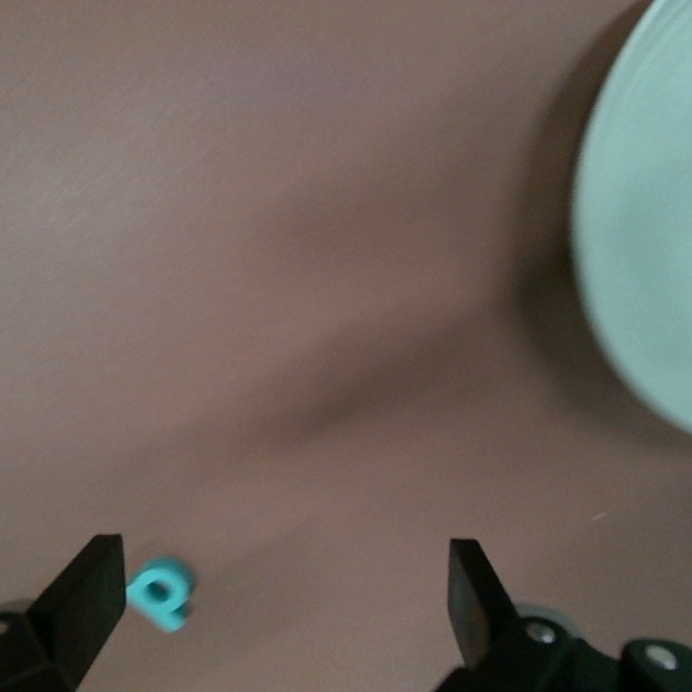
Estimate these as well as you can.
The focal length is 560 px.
1. Does the round mint-green plate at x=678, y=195 lie left or right of the jaws? Tell me briefly.
Looks like right.
2. The round mint-green plate: does the gripper go up or down in its camera picture to point straight at it? Tell me briefly.
Up, in its own frame.
3. How deep is the round mint-green plate relative to the fingertips, in the gripper's pointing direction? Tell me briefly.
That'd be 5.7 cm.
